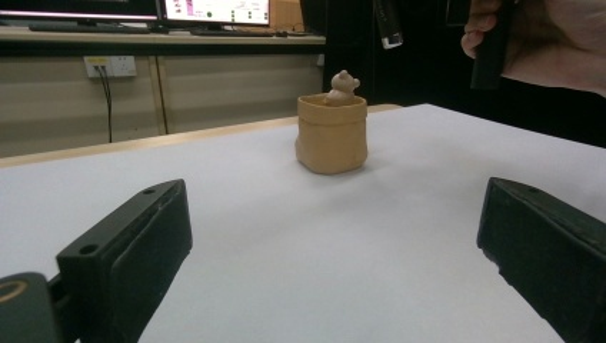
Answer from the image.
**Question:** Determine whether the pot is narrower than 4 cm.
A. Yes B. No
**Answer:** B. No

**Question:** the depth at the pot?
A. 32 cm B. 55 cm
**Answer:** A. 32 cm

